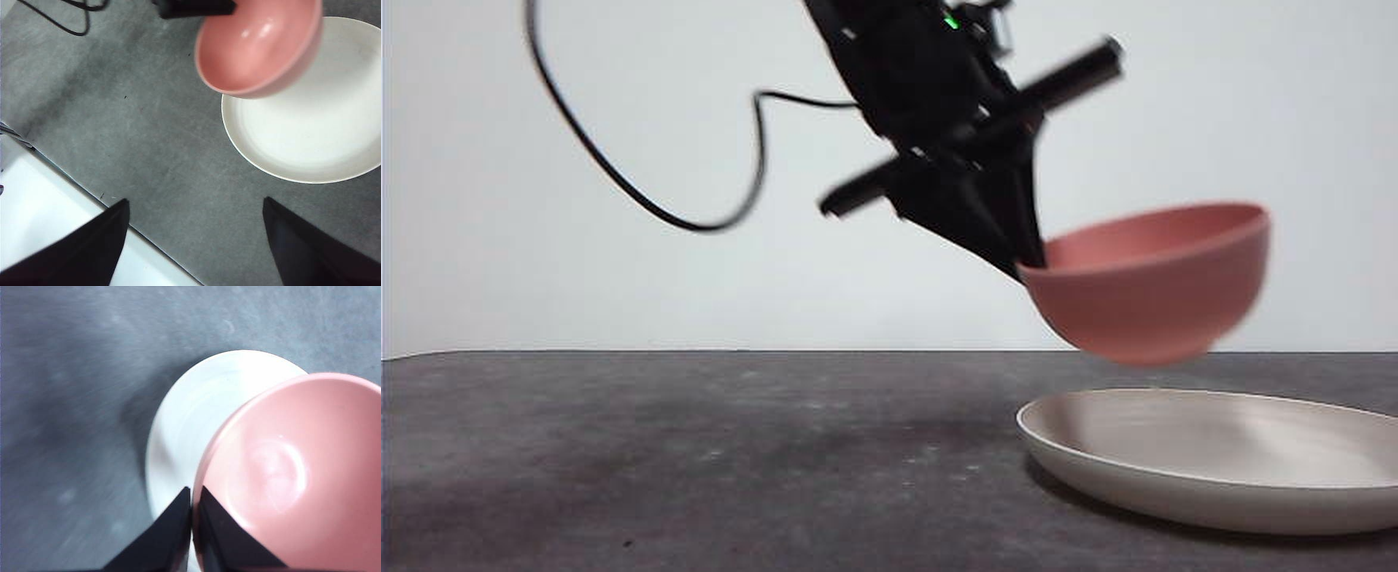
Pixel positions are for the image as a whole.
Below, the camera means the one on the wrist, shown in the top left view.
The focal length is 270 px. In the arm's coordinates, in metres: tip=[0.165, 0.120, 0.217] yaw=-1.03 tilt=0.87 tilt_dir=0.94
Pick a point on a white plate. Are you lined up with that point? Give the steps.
White plate: at (310, 125)
Spot straight below the gripper: (269, 237)
Offset right in the picture ≈ 0.057 m
Offset up in the picture ≈ 0.117 m
Picture right, in the arm's axes = (cos(yaw), sin(yaw)) = (cos(-1.03), sin(-1.03)) = (0.515, -0.857)
Picture up, in the arm's axes = (-sin(yaw), cos(yaw)) = (0.857, 0.515)
Move = offset right × picture right + offset up × picture up = 0.057 × (0.515, -0.857) + 0.117 × (0.857, 0.515) = (0.130, 0.011) m
Target = tip + move = (0.165, 0.120) + (0.130, 0.011) = (0.295, 0.131) m
Length of the move = √(0.130² + 0.011²) = 0.130 m
Lined up (within 0.02 m)? 0.130 ≥ 0.02, so no
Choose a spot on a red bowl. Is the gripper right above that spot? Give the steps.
Red bowl: at (256, 48)
Spot straight below the gripper: (269, 237)
Offset right in the picture ≈ 0.018 m (measured in the arm's xy plane; from this camera angle, the point appears left of the landing spot)
Offset up in the picture ≈ 0.187 m
Picture right, in the arm's axes = (cos(yaw), sin(yaw)) = (cos(-1.03), sin(-1.03)) = (0.515, -0.857)
Picture up, in the arm's axes = (-sin(yaw), cos(yaw)) = (0.857, 0.515)
Move = offset right × picture right + offset up × picture up = 0.018 × (0.515, -0.857) + 0.187 × (0.857, 0.515) = (0.170, 0.081) m
Target = tip + move = (0.165, 0.120) + (0.170, 0.081) = (0.335, 0.201) m
Length of the move = √(0.170² + 0.081²) = 0.188 m
Lined up (within 0.02 m)? 0.188 ≥ 0.02, so no
